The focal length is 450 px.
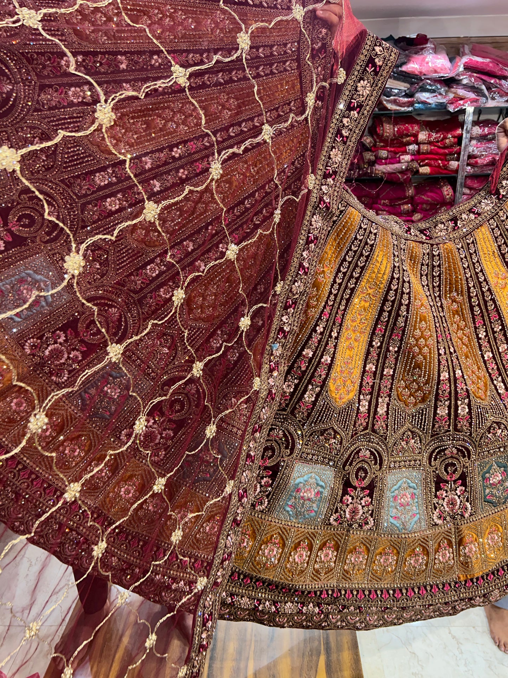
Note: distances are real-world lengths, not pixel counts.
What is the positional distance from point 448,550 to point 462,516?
8 centimetres

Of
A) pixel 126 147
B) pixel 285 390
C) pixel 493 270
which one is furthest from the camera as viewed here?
pixel 493 270

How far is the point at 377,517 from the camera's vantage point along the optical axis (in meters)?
0.92

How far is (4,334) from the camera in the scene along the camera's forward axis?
0.45 meters

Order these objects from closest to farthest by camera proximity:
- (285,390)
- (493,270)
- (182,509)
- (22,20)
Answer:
1. (22,20)
2. (182,509)
3. (285,390)
4. (493,270)

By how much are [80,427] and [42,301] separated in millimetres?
153

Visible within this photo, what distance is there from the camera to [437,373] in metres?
0.94

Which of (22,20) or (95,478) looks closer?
(22,20)

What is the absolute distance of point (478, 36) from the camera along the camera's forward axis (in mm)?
1817

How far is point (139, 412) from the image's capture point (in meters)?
0.58

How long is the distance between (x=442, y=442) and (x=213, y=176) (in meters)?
0.74

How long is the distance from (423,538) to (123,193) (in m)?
0.89

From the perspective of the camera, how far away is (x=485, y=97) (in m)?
1.75

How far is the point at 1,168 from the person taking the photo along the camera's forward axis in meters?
0.42

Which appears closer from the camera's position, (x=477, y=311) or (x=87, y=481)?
(x=87, y=481)

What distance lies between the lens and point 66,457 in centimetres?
51

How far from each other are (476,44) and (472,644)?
2.06 metres

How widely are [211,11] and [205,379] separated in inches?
18.2

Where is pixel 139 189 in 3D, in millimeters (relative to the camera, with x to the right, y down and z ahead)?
(-133, -173, 523)

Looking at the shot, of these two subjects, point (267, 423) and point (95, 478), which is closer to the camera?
point (95, 478)

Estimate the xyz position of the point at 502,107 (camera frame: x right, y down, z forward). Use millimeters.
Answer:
(977, -909, 1784)

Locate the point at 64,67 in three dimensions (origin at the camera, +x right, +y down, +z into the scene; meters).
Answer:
(-0.19, -0.27, 0.45)

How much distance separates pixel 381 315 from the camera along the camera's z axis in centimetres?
89
